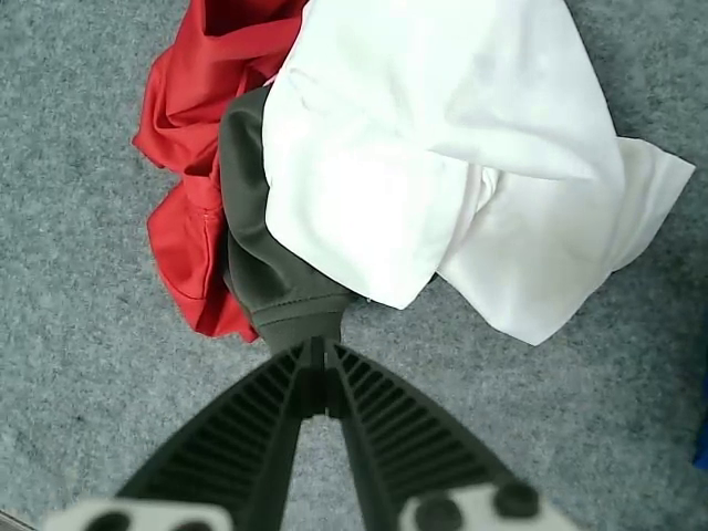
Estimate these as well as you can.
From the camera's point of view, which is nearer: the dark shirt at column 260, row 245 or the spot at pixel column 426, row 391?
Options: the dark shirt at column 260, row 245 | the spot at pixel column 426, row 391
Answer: the dark shirt at column 260, row 245
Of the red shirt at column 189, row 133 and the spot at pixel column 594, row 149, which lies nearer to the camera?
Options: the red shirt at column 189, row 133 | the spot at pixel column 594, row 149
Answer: the spot at pixel column 594, row 149
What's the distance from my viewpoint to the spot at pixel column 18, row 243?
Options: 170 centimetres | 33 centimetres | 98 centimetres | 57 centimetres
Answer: 33 centimetres
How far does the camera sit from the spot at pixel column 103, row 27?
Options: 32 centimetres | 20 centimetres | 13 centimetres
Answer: 32 centimetres
